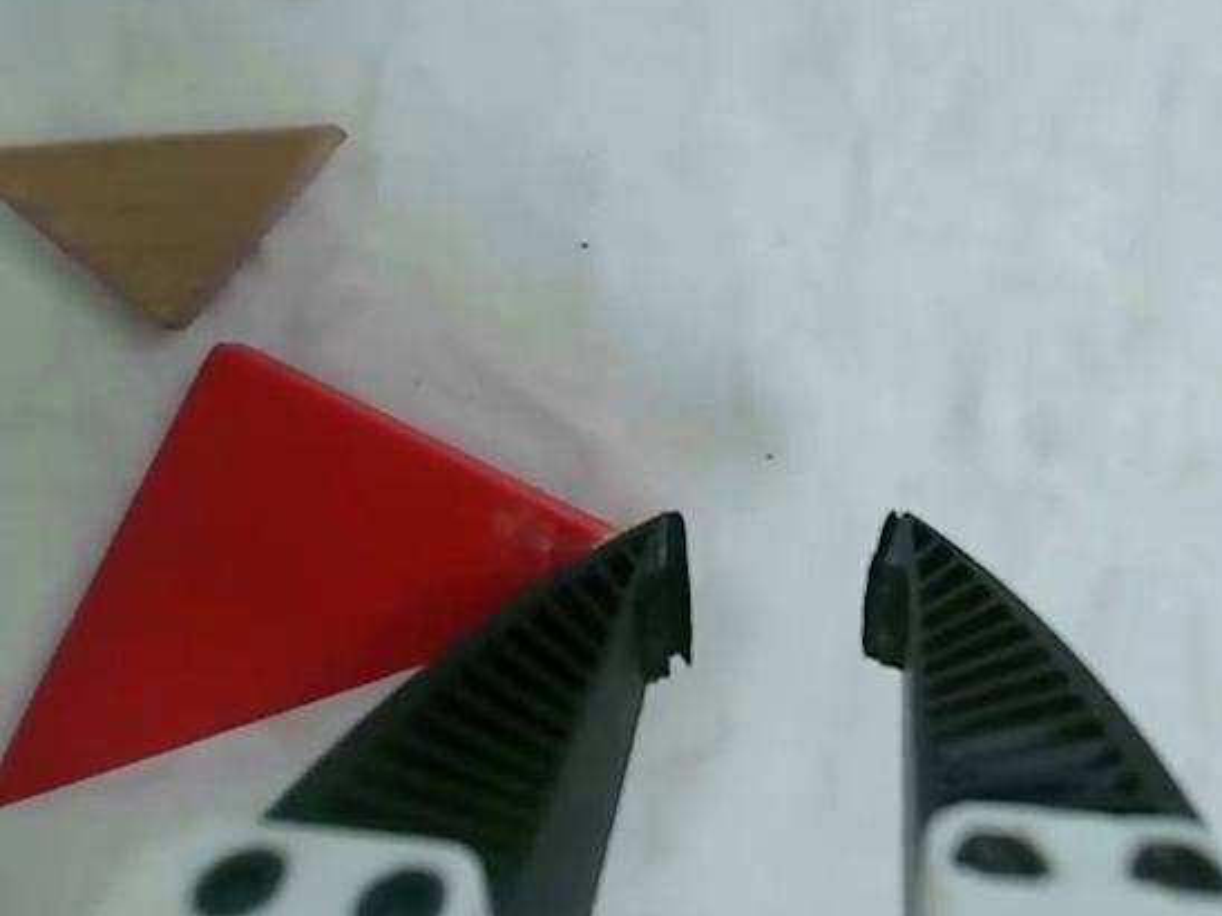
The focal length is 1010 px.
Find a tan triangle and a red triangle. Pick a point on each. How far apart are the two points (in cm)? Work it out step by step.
Tan triangle: at (166, 197), depth ≈ 14.5 cm
Red triangle: at (293, 535), depth ≈ 14.3 cm
Offset in the image plane ≈ 5.1 cm
Depth offset = 14.5 - 14.3 = 0.2 cm
Straight-line distance = √(offset in the image plane² + depth offset²) = √(5.1² + 0.2²) = 5.1 cm
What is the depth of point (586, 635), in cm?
10.9
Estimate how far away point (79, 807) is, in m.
0.144
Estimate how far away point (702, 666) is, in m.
0.153
